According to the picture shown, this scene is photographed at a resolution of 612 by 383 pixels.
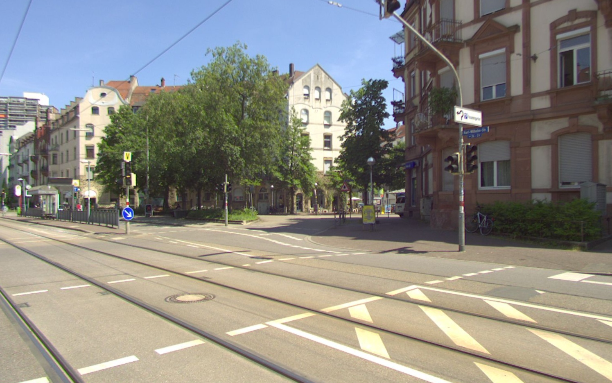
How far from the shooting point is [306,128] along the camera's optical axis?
5798cm

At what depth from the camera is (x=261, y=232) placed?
22826mm

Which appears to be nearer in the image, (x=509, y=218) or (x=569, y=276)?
(x=569, y=276)

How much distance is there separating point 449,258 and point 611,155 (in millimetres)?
8077

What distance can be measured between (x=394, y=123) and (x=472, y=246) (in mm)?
21205

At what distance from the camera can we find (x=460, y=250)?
12.9 meters

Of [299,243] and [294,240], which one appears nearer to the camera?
[299,243]

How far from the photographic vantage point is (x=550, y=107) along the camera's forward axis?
16.2 metres

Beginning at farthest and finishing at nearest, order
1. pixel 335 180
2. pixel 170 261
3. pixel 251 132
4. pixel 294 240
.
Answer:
pixel 335 180
pixel 251 132
pixel 294 240
pixel 170 261

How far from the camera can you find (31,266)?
981cm

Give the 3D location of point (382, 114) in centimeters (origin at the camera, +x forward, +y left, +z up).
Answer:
(3095, -568, 559)

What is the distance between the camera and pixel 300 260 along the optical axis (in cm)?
1076

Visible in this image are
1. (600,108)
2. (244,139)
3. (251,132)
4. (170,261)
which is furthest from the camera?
(251,132)

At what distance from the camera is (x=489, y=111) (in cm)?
1774

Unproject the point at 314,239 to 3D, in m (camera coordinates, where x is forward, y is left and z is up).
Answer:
(18.39, -0.36, -2.09)

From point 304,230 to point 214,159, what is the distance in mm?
9010

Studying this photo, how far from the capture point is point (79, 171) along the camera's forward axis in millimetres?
64703

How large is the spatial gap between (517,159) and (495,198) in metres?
1.78

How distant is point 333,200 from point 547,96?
4780cm

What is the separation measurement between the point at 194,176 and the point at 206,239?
19.7m

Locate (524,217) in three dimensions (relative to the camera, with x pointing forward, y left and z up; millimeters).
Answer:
(14286, -7515, -883)

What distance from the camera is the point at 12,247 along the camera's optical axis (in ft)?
48.5
